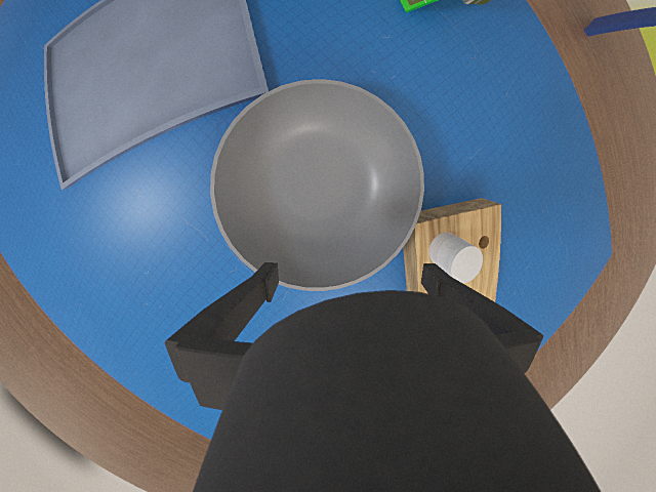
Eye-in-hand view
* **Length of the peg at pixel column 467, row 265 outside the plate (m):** 0.037
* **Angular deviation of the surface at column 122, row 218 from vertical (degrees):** 90
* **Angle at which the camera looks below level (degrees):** 70
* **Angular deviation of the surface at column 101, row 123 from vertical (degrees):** 90
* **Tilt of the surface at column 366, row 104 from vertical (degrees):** 20
